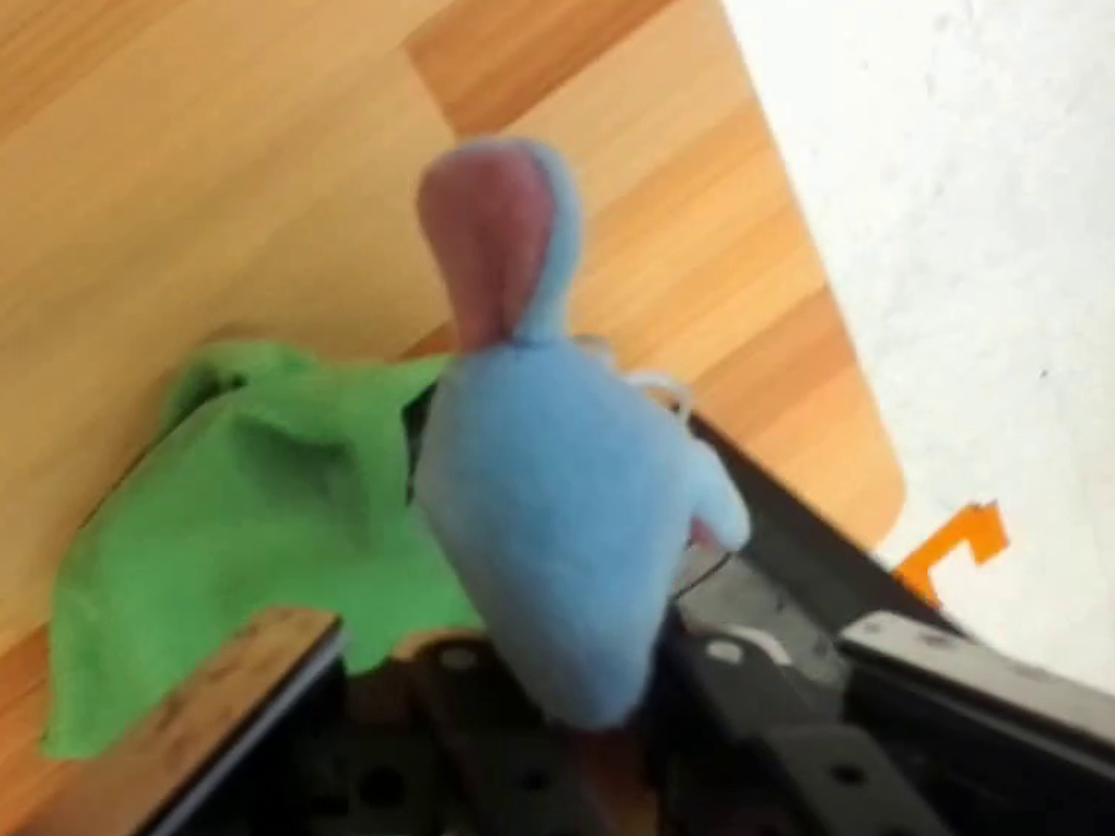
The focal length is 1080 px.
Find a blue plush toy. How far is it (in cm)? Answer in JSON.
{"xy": [567, 482], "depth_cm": 12.3}
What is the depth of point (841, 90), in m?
0.799
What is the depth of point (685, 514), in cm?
13.1
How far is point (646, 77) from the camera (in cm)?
22.9
